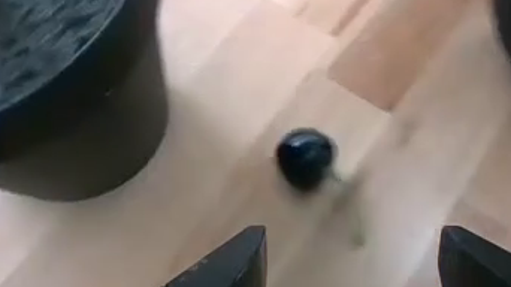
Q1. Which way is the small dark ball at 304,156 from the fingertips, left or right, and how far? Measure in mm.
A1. Best guess: 16 mm left.

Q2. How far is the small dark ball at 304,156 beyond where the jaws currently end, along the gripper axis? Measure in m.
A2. Something like 0.090 m.

